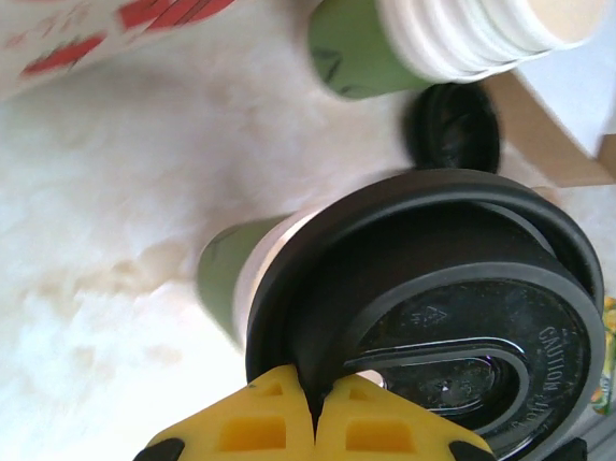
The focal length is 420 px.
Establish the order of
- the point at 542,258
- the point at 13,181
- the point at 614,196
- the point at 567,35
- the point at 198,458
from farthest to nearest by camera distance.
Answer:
the point at 614,196 > the point at 13,181 > the point at 567,35 > the point at 542,258 > the point at 198,458

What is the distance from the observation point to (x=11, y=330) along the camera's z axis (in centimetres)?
20.6

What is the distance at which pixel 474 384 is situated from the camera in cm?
10.0

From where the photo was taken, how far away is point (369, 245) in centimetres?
8.5

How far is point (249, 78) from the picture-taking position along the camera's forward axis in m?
0.266

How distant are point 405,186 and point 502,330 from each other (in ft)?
0.124

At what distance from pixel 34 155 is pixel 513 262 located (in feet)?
0.726

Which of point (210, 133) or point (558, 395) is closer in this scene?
point (558, 395)

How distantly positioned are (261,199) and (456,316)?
20.0 centimetres

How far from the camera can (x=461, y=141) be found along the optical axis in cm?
34.0

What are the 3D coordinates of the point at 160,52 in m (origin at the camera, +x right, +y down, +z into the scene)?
(-0.082, -0.100, 0.238)

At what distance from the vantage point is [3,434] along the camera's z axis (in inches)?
8.07

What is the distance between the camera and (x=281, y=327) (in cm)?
9.4

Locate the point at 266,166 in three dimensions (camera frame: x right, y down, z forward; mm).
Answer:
(-27, -41, 274)

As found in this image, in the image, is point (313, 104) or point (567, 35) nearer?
point (567, 35)

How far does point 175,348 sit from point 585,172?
0.397 m

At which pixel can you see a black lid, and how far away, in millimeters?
[449, 301], 85 millimeters

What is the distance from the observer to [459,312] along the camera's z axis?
0.282ft
